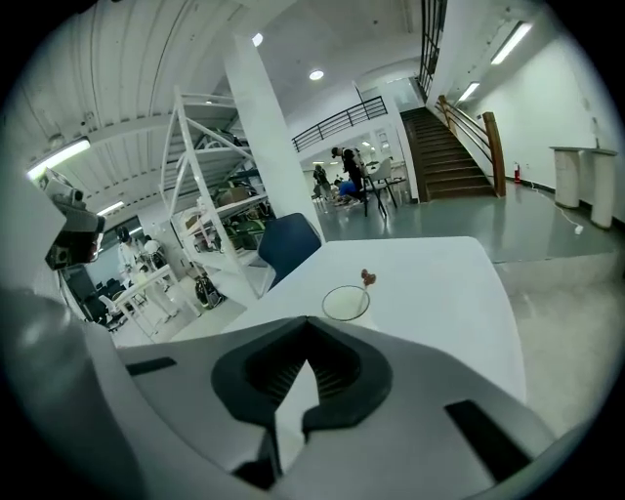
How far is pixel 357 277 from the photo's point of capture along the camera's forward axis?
0.402m

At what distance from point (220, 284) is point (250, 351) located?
2.301 metres

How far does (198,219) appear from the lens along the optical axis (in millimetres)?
1001

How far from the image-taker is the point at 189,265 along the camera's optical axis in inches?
158.81

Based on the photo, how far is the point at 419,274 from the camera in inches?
12.49

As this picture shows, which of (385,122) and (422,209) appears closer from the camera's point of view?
(422,209)

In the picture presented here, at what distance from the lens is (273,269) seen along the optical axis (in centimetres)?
107.8

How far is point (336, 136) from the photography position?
5.395 m

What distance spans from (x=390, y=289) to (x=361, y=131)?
22.655ft

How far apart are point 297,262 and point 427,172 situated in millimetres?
2996

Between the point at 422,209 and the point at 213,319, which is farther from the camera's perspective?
the point at 422,209

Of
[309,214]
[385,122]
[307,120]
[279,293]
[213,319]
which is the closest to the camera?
[279,293]

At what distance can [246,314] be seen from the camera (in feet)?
1.312

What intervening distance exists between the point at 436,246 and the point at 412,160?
7.682 ft

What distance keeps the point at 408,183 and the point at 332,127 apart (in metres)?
5.214

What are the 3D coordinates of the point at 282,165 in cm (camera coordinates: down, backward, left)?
(-61.1, -100.6, 21.0)

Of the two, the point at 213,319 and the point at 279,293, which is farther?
the point at 213,319

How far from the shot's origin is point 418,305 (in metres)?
0.248

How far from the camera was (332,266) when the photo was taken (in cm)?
50.8

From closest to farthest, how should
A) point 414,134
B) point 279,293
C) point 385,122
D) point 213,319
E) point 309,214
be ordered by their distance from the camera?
point 279,293 < point 309,214 < point 213,319 < point 414,134 < point 385,122

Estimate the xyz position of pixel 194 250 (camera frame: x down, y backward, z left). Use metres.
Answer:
(0.052, -2.073, 1.922)

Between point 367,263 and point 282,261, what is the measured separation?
0.696m

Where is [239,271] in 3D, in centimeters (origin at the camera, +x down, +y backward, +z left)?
(17.0, -95.1, 49.0)
